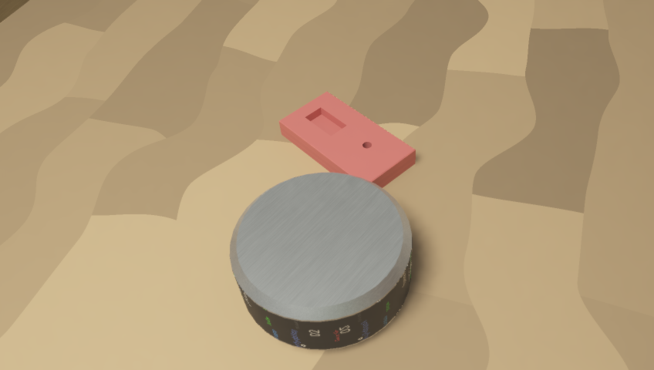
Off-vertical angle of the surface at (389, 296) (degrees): 1
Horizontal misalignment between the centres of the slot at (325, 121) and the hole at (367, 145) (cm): 3.4
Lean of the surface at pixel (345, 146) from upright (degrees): 90
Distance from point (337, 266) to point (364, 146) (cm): 10.6
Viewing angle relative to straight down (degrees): 43
